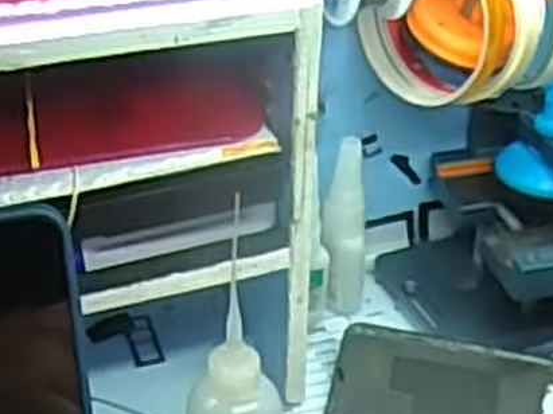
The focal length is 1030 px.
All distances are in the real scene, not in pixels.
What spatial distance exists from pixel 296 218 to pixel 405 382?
0.113 meters

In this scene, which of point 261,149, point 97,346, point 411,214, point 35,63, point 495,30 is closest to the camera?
point 35,63

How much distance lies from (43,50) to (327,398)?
22.7cm

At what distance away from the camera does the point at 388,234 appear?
58.8 centimetres

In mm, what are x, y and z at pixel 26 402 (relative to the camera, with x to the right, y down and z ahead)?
(-132, 103, 539)

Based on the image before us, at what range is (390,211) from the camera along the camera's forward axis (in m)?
0.586

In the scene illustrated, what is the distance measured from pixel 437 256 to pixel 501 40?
0.169m

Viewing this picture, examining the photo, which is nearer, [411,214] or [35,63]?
[35,63]

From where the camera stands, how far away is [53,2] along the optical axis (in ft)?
1.195

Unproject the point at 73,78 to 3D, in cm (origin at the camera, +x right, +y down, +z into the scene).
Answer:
(-8.7, -5.5, 43.5)

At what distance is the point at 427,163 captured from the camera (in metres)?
0.568

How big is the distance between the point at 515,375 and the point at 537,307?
5.8 cm

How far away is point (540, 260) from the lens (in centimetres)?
48.4

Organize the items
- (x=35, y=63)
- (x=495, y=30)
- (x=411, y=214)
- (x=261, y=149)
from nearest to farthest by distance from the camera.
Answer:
1. (x=35, y=63)
2. (x=261, y=149)
3. (x=495, y=30)
4. (x=411, y=214)

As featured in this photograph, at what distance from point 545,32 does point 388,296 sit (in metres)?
0.174

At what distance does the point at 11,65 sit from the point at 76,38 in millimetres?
24

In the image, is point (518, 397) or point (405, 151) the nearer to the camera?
point (518, 397)

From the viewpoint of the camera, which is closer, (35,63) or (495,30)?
(35,63)

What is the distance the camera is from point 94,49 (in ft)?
1.182

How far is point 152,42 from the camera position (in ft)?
1.206

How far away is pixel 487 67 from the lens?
455 millimetres

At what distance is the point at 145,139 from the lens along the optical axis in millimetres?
432

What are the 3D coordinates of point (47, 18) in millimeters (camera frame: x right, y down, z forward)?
(-81, -67, 362)
